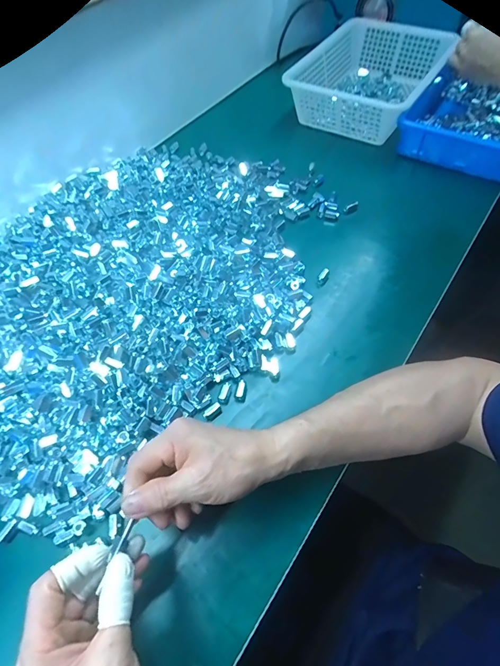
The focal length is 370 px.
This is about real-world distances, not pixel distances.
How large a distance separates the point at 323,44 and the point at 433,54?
0.21 m

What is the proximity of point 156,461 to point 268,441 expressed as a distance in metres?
0.09

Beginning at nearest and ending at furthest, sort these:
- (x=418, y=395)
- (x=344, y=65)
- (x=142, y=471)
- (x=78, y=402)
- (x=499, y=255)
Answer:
1. (x=142, y=471)
2. (x=418, y=395)
3. (x=78, y=402)
4. (x=499, y=255)
5. (x=344, y=65)

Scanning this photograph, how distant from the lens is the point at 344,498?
562mm

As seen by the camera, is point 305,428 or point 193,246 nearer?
point 305,428

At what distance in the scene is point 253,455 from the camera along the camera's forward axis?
11.98 inches

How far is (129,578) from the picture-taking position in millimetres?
268

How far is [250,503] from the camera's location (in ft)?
1.22

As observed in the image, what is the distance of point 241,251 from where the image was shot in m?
0.50

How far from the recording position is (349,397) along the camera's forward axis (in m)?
0.35

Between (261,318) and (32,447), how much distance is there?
0.29 m

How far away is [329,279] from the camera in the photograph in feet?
1.70

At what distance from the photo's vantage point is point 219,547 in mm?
347

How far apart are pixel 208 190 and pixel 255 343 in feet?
0.98

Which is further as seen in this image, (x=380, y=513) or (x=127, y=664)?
(x=380, y=513)

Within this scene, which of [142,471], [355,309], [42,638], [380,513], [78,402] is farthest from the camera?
[380,513]

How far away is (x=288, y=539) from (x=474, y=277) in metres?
0.68

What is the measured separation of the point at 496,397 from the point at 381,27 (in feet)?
2.68

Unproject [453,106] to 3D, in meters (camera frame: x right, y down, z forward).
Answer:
(0.380, -0.425, 0.698)

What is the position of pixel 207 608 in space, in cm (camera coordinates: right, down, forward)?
(-3.7, 24.0, 32.5)

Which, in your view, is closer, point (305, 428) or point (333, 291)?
point (305, 428)

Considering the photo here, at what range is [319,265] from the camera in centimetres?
52.4

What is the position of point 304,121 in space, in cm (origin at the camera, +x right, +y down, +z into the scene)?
(10.6, -40.7, 71.8)
